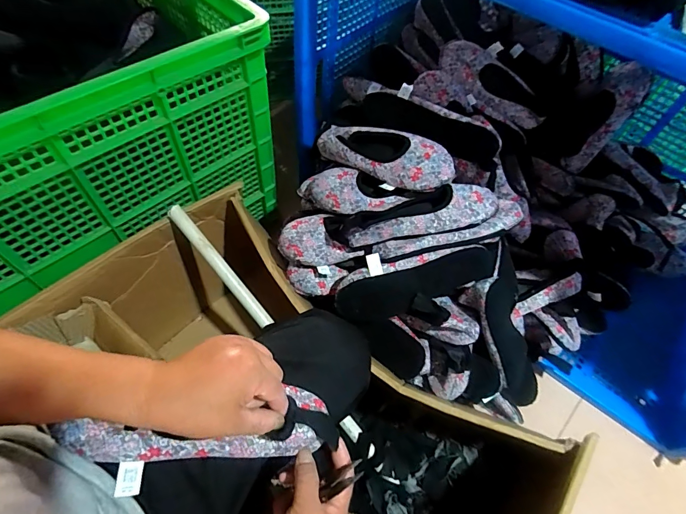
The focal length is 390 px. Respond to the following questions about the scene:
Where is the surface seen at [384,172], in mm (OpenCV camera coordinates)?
(71, -146, 680)

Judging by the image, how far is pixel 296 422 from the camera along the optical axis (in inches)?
14.56

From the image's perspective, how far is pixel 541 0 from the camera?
46.9 centimetres

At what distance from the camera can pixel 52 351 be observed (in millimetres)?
318

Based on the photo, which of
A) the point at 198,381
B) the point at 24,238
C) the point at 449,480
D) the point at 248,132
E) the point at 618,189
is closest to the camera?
the point at 198,381

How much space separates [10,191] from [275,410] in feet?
1.565

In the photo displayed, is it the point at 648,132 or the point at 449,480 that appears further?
the point at 648,132

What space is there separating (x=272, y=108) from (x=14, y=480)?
1.269 metres

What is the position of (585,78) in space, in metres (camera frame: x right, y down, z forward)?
(0.559, -0.411, 0.911)

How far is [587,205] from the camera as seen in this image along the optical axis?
857mm

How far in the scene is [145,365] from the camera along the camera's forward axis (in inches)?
12.95

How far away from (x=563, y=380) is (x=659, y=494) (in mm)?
263

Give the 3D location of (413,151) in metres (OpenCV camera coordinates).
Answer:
(0.118, -0.176, 0.661)

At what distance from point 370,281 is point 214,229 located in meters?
0.345

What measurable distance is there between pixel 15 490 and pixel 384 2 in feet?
3.242

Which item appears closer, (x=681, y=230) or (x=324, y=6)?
(x=324, y=6)

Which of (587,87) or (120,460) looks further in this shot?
(587,87)

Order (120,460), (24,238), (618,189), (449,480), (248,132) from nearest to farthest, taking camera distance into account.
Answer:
1. (120,460)
2. (24,238)
3. (449,480)
4. (248,132)
5. (618,189)

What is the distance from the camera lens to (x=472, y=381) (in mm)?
672

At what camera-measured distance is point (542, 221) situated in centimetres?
84.4

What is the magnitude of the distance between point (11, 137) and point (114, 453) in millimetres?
404

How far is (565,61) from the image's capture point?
902 mm

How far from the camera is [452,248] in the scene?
2.142 feet
